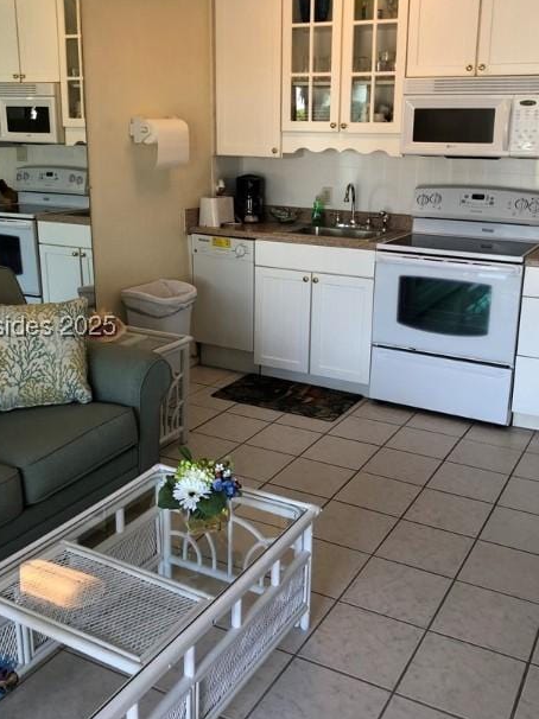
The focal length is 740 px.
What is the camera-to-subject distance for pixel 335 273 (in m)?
4.04

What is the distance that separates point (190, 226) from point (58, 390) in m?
1.98

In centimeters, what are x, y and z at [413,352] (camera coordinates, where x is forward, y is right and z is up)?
(387, 76, 3)

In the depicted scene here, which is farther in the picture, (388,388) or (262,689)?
(388,388)

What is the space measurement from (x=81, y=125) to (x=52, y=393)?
1473 millimetres

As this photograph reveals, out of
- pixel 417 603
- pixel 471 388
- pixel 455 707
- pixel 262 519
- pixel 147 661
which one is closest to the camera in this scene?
pixel 147 661

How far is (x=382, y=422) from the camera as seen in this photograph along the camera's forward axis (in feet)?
12.7

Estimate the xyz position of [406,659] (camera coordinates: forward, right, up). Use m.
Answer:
(2.19, 0.40, -0.87)

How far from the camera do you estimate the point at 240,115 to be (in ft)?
14.4

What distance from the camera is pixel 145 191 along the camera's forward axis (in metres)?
4.04

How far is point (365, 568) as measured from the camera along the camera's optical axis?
2621mm

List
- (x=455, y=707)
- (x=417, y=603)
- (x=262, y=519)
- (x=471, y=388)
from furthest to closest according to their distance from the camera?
(x=471, y=388) → (x=262, y=519) → (x=417, y=603) → (x=455, y=707)

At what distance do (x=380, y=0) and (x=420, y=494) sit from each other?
8.33 feet

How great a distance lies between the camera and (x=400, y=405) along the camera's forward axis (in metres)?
4.05

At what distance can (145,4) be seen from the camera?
3.81 m

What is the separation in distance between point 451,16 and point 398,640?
295cm

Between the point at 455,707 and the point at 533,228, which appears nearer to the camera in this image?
the point at 455,707

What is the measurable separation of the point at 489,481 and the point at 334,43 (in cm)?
245

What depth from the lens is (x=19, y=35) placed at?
3.11 meters

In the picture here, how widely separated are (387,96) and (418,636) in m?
2.83

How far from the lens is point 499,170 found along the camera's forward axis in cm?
402

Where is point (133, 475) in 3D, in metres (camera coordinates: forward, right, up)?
(2.83, -0.51, -0.43)

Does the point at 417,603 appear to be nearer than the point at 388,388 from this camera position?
Yes
